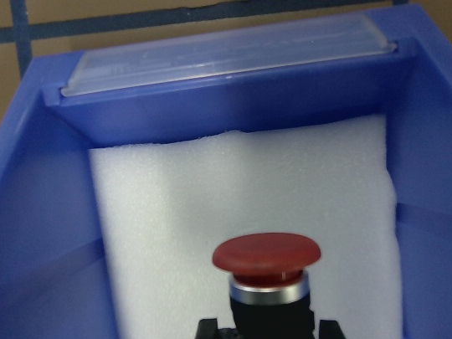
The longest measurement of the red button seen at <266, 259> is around 3.6 centimeters.
